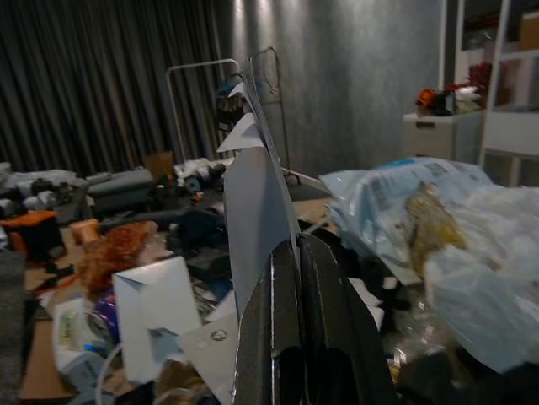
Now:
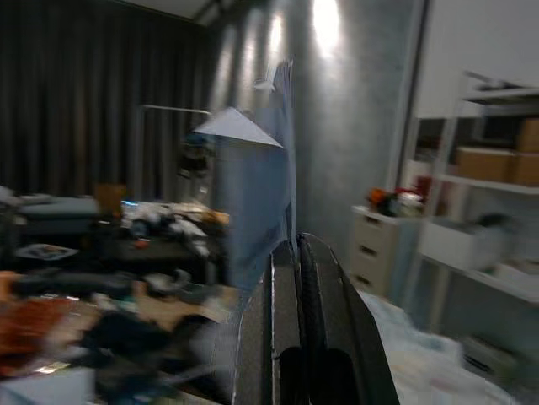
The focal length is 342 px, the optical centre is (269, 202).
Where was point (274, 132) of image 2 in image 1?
moved
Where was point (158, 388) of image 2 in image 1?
hidden
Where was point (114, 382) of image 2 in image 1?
[206, 264]
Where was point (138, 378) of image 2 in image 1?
[227, 259]
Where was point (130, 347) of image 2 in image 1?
[213, 238]
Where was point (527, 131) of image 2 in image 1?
out of view
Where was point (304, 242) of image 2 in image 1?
on the gripper
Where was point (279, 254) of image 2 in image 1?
on the gripper
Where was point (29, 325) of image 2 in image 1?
[121, 247]
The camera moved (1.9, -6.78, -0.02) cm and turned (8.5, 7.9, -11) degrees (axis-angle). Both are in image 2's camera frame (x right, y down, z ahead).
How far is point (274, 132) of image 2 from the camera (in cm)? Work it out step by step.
Same point in image 1: it moved, so can't triangulate
Depth ≈ 11.8 cm
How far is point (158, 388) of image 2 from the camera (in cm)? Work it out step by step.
Same point in image 1: hidden, so can't triangulate
Depth ≈ 31.2 cm
